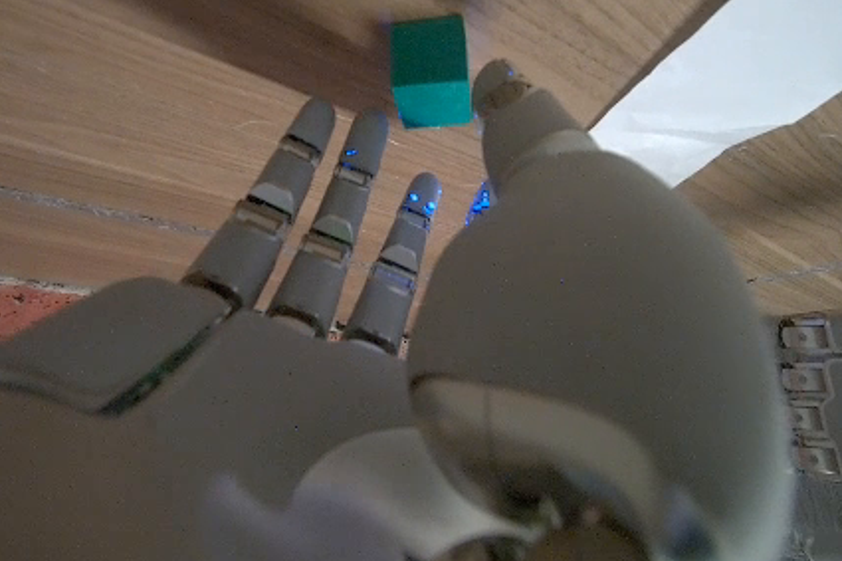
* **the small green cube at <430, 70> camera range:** 0.150 metres
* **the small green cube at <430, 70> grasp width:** 0.026 metres
